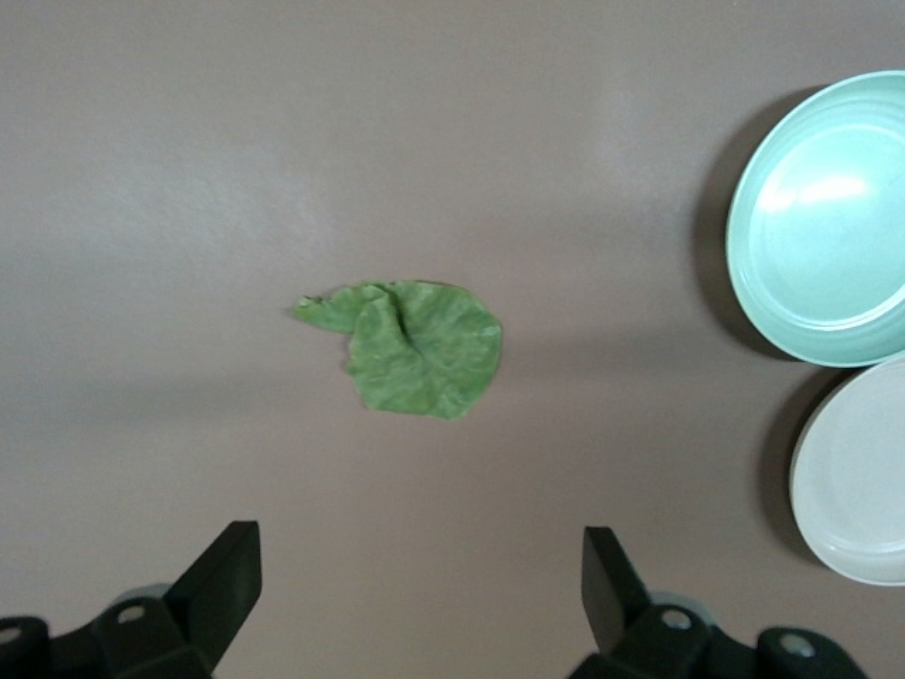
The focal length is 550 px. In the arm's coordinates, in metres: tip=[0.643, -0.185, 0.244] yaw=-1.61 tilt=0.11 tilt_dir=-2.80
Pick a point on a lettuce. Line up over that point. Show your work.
Lettuce: pixel (410, 345)
Where the gripper would land: (428, 367)
Error right in the picture ≈ -0.012 m
Error up in the picture ≈ 0.017 m
Picture right, in the arm's axes = (cos(yaw), sin(yaw)) = (cos(-1.61), sin(-1.61)) = (-0.039, -0.999)
Picture up, in the arm's axes = (-sin(yaw), cos(yaw)) = (0.999, -0.039)
Move = error right · picture right + error up · picture up = -0.012 · (-0.039, -0.999) + 0.017 · (0.999, -0.039) = (0.017, 0.011) m
New position = tip + move = (0.643, -0.185) + (0.017, 0.011) = (0.660, -0.174) m
Length of the move = √(0.017² + 0.011²) = 0.02025 m
Already lined up (within 0.02 m)? 0.02025 ≥ 0.02, so no
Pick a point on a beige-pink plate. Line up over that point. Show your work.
Beige-pink plate: pixel (863, 480)
Where the gripper would land: (428, 367)
Error right in the picture ≈ 0.344 m
Error up in the picture ≈ -0.105 m
Picture right, in the arm's axes = (cos(yaw), sin(yaw)) = (cos(-1.61), sin(-1.61)) = (-0.039, -0.999)
Picture up, in the arm's axes = (-sin(yaw), cos(yaw)) = (0.999, -0.039)
Move = error right · picture right + error up · picture up = 0.344 · (-0.039, -0.999) + (-0.105) · (0.999, -0.039) = (-0.118, -0.340) m
New position = tip + move = (0.643, -0.185) + (-0.118, -0.340) = (0.525, -0.525) m
Length of the move = √((-0.118)² + (-0.340)²) = 0.360 m
Already lined up (within 0.02 m)? 0.360 ≥ 0.02, so no
